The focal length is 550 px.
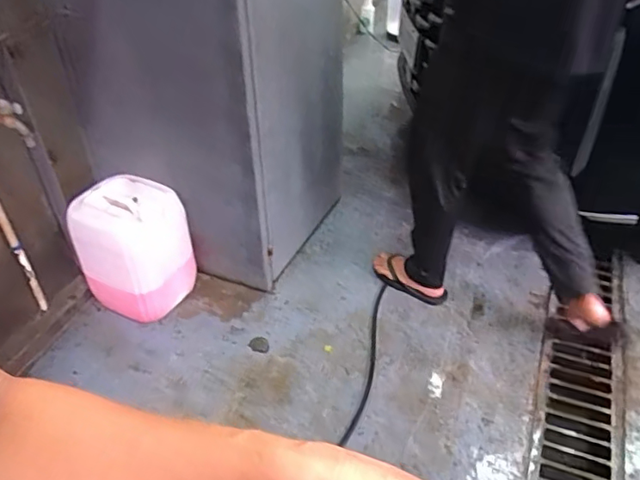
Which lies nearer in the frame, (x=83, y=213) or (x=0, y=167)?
(x=0, y=167)

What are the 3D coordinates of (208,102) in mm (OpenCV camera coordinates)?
(-266, -328, 1309)

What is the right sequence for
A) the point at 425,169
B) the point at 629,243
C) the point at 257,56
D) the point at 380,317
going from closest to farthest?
1. the point at 257,56
2. the point at 425,169
3. the point at 380,317
4. the point at 629,243

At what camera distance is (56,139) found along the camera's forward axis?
1.470m

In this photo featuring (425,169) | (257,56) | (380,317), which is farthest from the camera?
(380,317)

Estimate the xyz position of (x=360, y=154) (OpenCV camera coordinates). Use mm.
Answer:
(164, -352, 2252)

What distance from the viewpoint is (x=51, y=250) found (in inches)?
61.62

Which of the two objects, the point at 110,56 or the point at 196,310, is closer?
the point at 110,56

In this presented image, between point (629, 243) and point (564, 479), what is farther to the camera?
point (629, 243)

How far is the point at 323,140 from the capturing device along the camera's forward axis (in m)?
1.911

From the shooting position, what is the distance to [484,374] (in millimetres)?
1521

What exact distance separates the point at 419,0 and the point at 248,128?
840mm

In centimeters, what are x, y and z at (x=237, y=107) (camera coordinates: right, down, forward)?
(-19.4, -31.1, 129.1)

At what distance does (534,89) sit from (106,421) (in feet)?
4.628

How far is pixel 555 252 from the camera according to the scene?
1459mm

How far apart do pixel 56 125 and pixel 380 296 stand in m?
1.038

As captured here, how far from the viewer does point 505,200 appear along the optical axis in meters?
1.637

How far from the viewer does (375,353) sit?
1.571 m

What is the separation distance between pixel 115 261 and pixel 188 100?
49.7cm

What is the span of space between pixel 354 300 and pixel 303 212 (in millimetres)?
427

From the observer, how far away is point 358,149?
2.265 meters

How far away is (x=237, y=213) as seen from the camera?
149.9 cm

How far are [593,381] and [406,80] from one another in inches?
48.66
